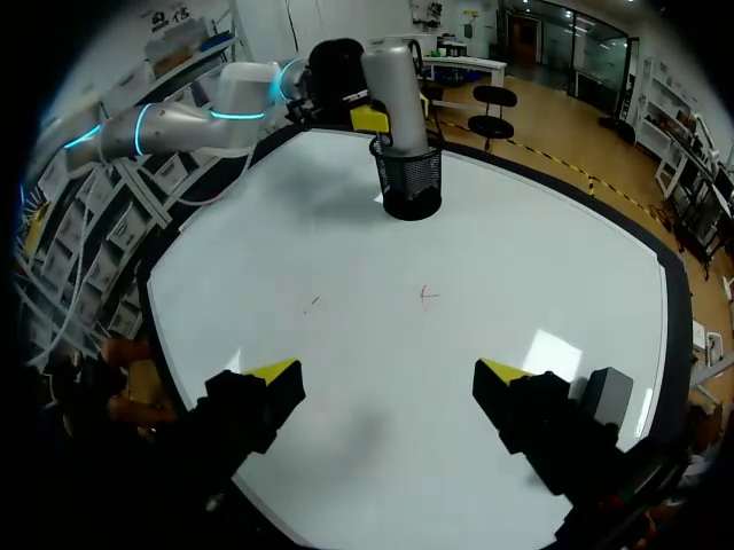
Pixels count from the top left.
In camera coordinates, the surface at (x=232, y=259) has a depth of 32.9 cm.
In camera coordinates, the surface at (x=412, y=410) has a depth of 19.0 cm.
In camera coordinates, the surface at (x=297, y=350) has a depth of 23.7 cm.
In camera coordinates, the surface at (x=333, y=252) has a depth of 30.0 cm.
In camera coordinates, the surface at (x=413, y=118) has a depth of 20.6 cm.
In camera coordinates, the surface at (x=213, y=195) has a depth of 47.0 cm.
